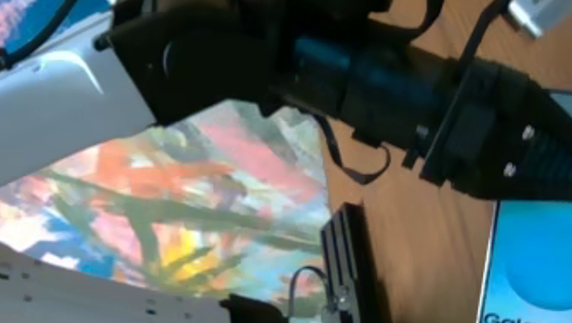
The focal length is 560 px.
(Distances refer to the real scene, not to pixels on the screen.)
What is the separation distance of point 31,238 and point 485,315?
117.3cm

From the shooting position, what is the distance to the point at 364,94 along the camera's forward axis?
292 mm

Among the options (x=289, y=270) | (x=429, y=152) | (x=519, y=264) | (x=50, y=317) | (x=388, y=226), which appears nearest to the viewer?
(x=429, y=152)

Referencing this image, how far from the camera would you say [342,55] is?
293mm

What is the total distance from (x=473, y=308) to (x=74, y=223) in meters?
1.00

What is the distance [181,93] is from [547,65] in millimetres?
298

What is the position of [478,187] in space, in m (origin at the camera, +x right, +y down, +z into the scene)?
(0.098, 0.013, 0.281)

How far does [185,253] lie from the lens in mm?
1328

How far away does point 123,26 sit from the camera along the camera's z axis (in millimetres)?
272

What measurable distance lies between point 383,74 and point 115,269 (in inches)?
47.46

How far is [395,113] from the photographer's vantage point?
0.949ft

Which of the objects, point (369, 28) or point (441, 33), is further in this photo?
point (441, 33)

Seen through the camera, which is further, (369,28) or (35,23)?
(35,23)

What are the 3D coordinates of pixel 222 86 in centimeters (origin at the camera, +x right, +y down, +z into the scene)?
(-3.2, -3.8, 28.4)

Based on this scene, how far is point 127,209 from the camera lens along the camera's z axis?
119.4 cm

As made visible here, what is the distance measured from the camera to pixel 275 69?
0.30 metres

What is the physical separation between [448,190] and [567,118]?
0.776 feet

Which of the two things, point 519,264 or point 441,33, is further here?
point 441,33

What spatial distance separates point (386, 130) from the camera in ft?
0.97

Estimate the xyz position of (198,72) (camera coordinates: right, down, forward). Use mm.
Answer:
(-43, -44, 278)

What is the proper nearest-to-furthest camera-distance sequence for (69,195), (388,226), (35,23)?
(388,226) → (35,23) → (69,195)

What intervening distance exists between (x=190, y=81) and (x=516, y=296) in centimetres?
20.8

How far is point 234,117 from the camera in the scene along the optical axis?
1.03 metres
